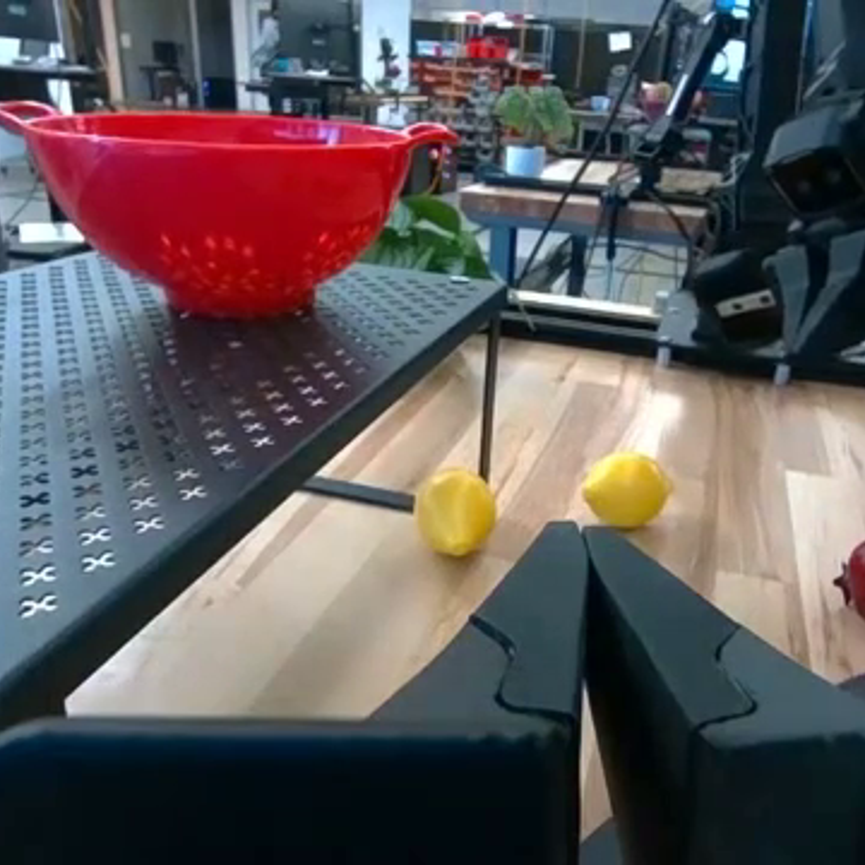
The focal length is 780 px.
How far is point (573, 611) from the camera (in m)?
0.08
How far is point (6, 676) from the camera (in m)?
0.13
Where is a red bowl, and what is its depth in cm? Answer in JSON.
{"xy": [229, 203], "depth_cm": 26.9}
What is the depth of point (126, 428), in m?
0.22
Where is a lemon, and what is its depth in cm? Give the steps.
Position in the image: (625, 491)
Edge pixels: (598, 461), (654, 517)
Span in the image = sqrt((654 - 598)^2 + (517 - 461)^2) = 79 px
True span ≈ 4.6 cm
Distance from the camera = focal length * true span / span in the image = 780 * 4.6 / 79 = 45.4 cm
